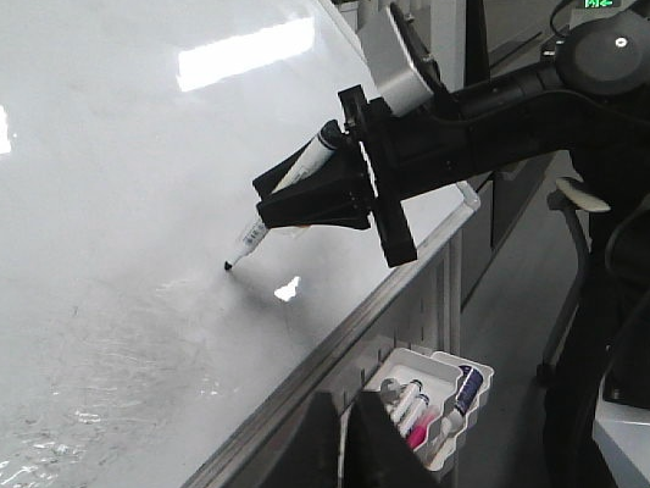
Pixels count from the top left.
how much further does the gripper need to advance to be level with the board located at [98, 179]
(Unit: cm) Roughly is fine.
approx. 31 centimetres
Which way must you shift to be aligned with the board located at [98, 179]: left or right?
left
